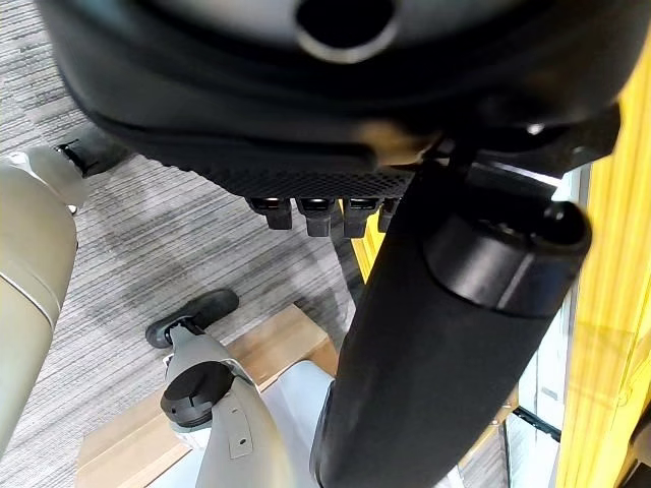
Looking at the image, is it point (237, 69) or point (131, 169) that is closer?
point (237, 69)

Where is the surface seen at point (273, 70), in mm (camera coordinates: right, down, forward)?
(-10, -29, 48)

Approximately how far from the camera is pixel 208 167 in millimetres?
72

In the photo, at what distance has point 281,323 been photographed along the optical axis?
25.69 inches

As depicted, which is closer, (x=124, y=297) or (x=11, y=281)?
(x=11, y=281)

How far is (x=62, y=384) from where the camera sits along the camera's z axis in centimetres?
54.9

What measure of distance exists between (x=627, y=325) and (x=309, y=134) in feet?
1.095

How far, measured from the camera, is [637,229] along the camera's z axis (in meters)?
0.226

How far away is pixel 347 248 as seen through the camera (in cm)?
74.8

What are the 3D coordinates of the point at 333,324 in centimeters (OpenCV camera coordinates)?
(-1.8, 17.8, 79.5)

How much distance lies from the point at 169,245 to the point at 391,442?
594 millimetres

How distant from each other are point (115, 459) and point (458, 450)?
0.708m

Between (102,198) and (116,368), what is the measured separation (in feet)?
1.040

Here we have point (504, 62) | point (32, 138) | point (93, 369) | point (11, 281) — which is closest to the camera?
point (504, 62)

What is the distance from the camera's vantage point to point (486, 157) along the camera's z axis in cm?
5.5

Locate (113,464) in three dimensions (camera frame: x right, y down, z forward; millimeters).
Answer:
(-395, 363, 534)

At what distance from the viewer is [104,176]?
493 mm

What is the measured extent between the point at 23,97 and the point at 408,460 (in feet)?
2.165

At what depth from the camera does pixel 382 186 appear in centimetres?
9.1

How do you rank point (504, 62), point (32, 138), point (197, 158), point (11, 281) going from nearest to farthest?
1. point (504, 62)
2. point (197, 158)
3. point (11, 281)
4. point (32, 138)

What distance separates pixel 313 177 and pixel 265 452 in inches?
11.00

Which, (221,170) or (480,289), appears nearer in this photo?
(480,289)

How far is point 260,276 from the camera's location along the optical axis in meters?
0.652
